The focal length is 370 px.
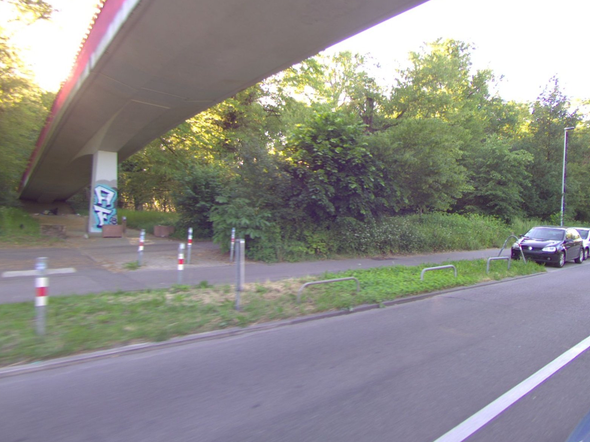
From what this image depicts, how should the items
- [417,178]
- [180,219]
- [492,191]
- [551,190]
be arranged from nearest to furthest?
[417,178], [180,219], [492,191], [551,190]

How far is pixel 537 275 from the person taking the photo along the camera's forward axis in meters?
11.1

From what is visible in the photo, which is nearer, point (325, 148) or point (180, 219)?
point (325, 148)

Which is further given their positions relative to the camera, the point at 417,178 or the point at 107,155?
the point at 107,155

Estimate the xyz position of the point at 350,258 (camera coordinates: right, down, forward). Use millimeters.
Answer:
(1897, 1221, 12686)

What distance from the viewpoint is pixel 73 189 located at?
33.8 metres

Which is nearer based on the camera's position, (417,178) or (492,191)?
(417,178)

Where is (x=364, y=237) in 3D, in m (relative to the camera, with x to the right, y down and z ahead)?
(2.57, 0.59, 13.71)

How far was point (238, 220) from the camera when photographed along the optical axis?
11.1m

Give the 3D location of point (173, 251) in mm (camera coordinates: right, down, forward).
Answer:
(-3966, 951, 12353)

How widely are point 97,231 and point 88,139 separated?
4222 mm

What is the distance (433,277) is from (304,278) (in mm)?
3122

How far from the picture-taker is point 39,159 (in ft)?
74.7

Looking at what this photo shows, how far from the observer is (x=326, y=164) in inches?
503

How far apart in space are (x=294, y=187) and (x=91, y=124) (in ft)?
31.6

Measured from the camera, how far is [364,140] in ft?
42.4

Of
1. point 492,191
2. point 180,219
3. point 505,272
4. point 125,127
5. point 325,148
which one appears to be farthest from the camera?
point 492,191

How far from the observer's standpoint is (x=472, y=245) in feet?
61.4

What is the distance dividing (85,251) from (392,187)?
1023cm

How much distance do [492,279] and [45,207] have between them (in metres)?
40.9

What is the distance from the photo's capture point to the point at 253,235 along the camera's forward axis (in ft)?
35.4

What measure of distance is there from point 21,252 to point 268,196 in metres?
7.05

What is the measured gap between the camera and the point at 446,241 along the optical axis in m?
17.0
